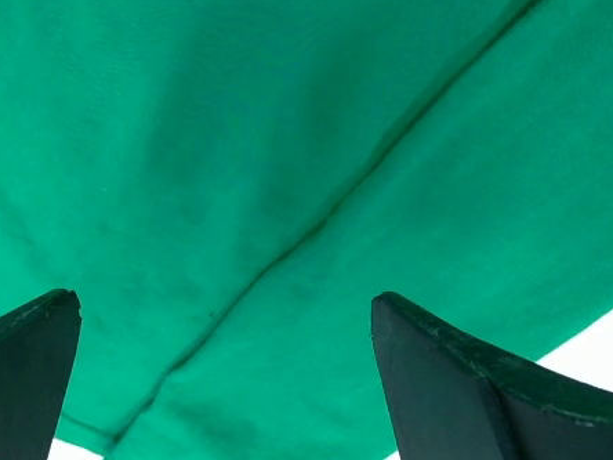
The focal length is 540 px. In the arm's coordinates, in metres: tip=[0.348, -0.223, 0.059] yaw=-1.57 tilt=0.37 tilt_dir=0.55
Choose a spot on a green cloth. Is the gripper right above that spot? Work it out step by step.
Green cloth: pixel (228, 118)
Spot straight below the gripper: (247, 224)
Offset right in the image ≈ -0.006 m
Offset up in the image ≈ 0.037 m
Image right, in the arm's axes = (cos(yaw), sin(yaw)) = (cos(-1.57), sin(-1.57)) = (0.001, -1.000)
Image up, in the arm's axes = (-sin(yaw), cos(yaw)) = (1.000, 0.001)
Move = offset right · image right + offset up · image up = -0.006 · (0.001, -1.000) + 0.037 · (1.000, 0.001) = (0.037, 0.006) m
Goal = tip + move = (0.348, -0.223) + (0.037, 0.006) = (0.385, -0.217) m
Length of the move = √(0.037² + 0.006²) = 0.037 m
Lined up (within 0.02 m)? 0.037 ≥ 0.02, so no
